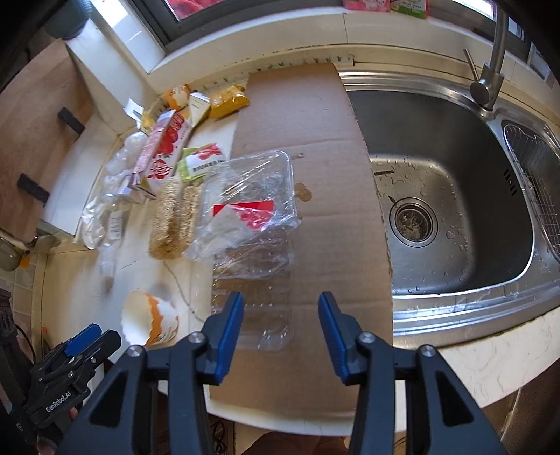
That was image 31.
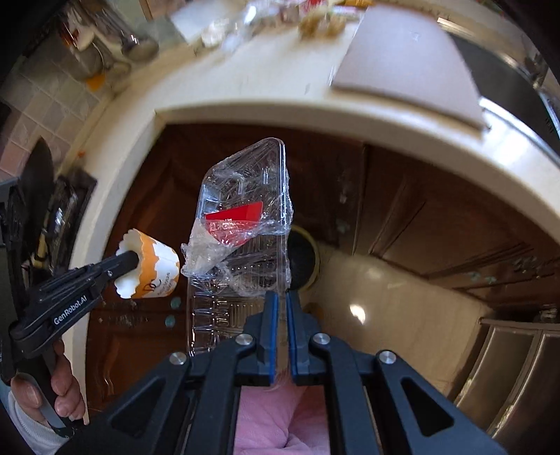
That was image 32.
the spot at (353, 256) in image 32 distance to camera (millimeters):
836
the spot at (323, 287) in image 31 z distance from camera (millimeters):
173
